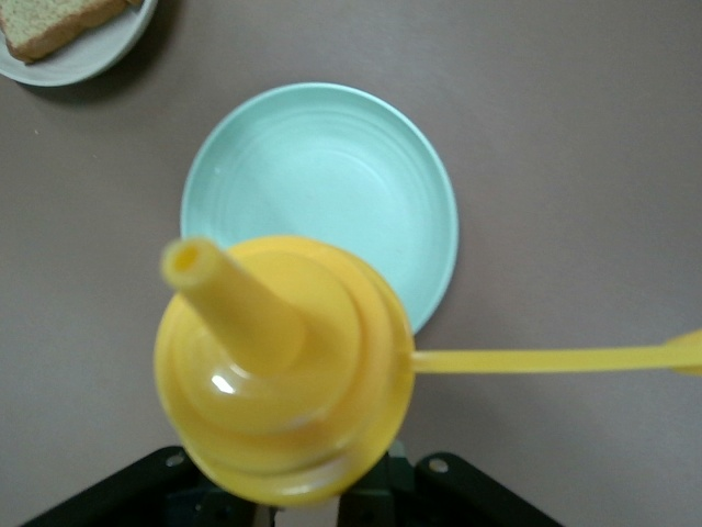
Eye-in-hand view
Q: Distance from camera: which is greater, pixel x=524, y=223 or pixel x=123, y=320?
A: pixel x=123, y=320
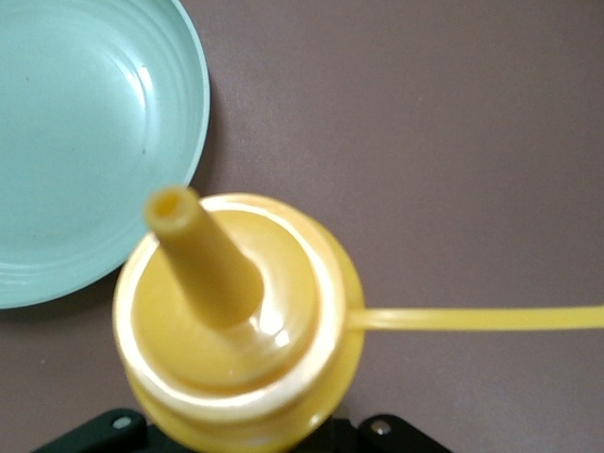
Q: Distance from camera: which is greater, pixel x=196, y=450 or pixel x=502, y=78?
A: pixel x=502, y=78
